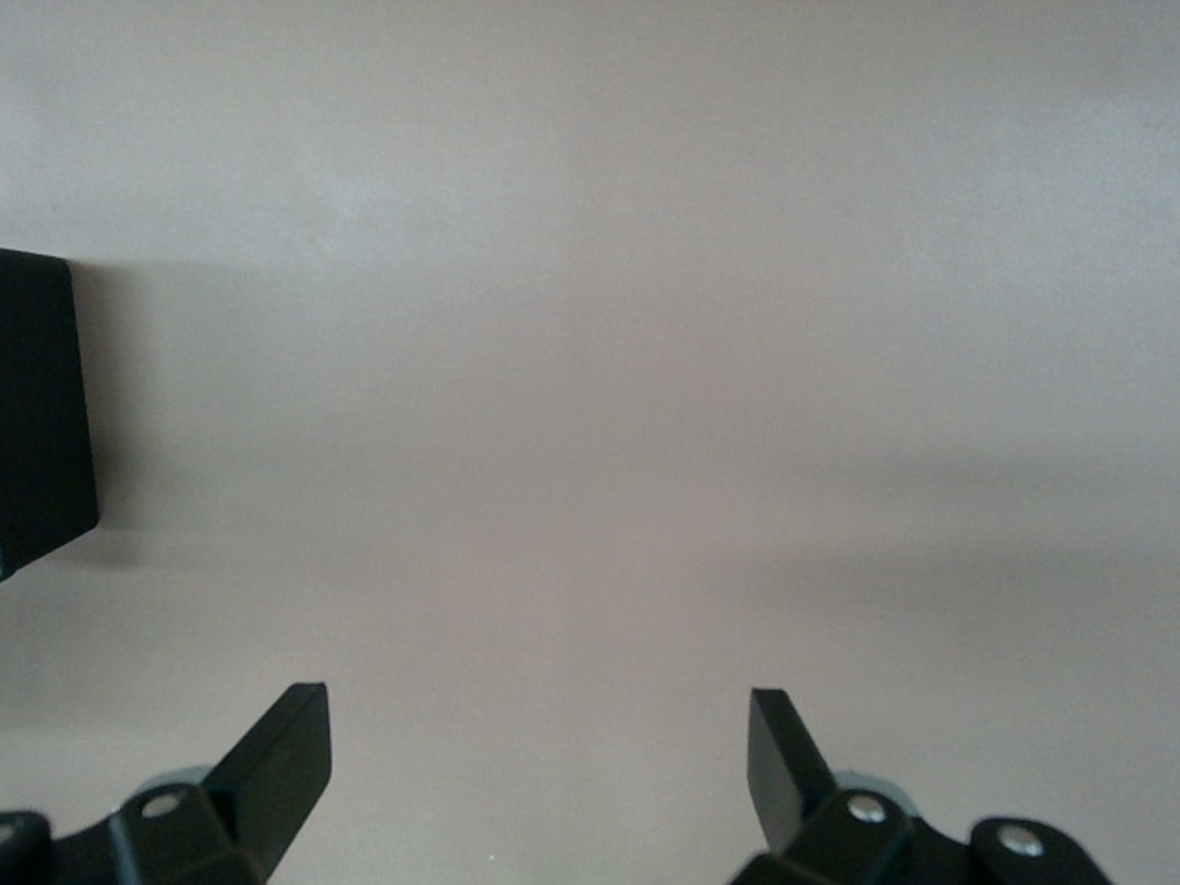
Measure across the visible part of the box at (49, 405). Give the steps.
Actual span ≈ 22.3 cm
Opposite edges: (49, 257), (49, 552)
Span in the image = 552 - 257 = 295 px
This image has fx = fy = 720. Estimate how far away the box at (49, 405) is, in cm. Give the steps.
Distance from the camera = focal length * actual span / span in the image = 720 * 22.3 / 295 = 54.4 cm
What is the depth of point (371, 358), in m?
0.548
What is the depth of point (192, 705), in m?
0.629
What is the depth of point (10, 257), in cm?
49.7
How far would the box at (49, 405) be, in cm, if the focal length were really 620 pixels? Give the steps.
Distance from the camera = focal length * actual span / span in the image = 620 * 22.3 / 295 = 46.9 cm
